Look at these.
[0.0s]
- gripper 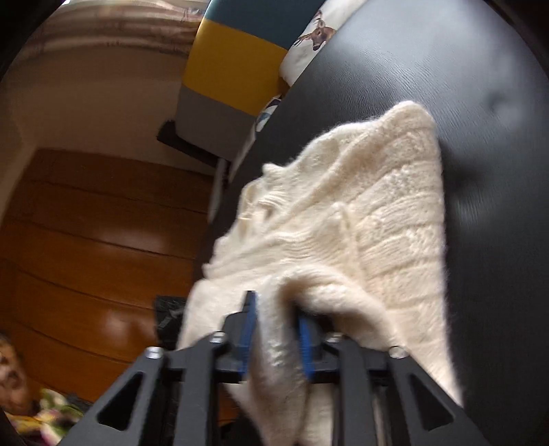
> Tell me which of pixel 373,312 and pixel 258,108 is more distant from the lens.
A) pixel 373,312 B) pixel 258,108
B
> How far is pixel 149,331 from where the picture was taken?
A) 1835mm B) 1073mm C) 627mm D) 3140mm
B
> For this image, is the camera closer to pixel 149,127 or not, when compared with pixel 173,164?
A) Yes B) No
A
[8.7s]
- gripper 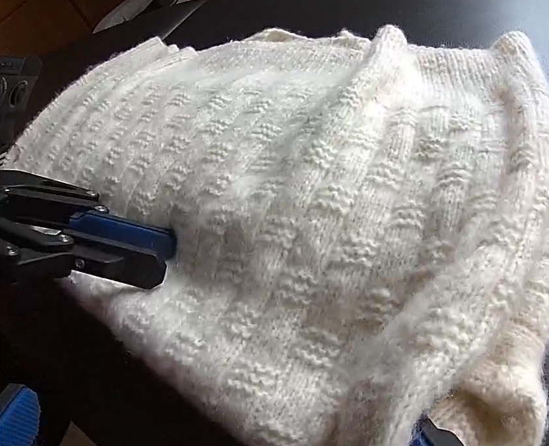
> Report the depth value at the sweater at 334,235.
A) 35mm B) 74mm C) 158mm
C
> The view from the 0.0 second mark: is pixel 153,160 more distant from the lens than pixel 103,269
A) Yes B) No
A
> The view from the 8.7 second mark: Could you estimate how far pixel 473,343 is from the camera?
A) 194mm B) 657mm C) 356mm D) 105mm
D
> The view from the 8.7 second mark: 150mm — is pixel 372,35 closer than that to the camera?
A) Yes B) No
B
